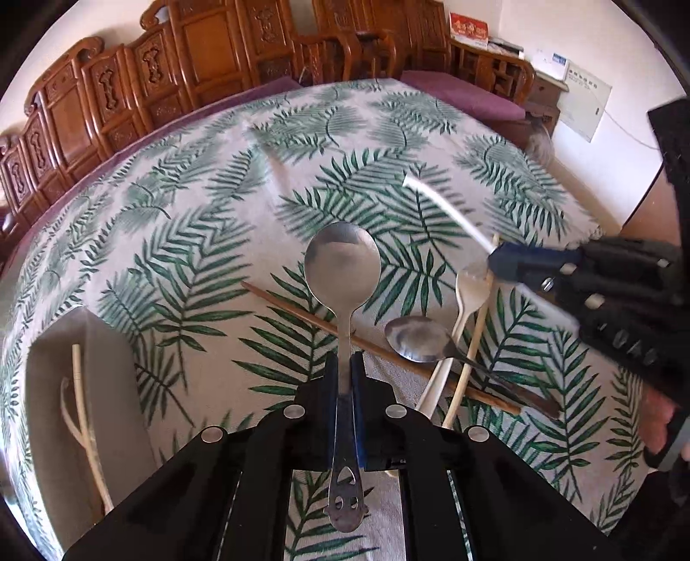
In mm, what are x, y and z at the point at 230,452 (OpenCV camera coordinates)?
(-34, 48, 64)

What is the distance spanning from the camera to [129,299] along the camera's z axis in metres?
0.180

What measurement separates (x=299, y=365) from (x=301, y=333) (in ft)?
0.068

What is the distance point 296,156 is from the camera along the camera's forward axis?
270 millimetres

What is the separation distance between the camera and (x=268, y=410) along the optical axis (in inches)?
5.52

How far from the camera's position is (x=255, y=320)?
0.557 feet

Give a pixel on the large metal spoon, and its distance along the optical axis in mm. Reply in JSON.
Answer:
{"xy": [343, 266], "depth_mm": 147}

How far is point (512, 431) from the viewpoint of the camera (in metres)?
0.125

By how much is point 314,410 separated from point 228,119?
0.487 metres

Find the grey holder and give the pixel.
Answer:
(56,389)

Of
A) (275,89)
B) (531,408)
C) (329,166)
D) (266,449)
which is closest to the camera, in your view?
(266,449)

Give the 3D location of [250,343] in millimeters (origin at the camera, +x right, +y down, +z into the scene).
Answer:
(-61, 32, 162)

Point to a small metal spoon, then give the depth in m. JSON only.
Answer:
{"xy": [416, 339], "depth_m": 0.155}

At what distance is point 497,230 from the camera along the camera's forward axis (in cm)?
20.8

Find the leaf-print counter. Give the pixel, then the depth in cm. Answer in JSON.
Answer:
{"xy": [207, 242], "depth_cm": 20.7}

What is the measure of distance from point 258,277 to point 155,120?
111.7cm

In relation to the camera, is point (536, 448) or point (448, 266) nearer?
point (536, 448)

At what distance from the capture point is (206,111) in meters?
0.698

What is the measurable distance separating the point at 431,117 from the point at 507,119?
0.680 metres

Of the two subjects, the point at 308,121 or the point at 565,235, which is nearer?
the point at 565,235

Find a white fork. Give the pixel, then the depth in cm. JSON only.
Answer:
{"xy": [470, 285], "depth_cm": 15.6}

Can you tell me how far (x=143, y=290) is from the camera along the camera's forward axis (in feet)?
0.604
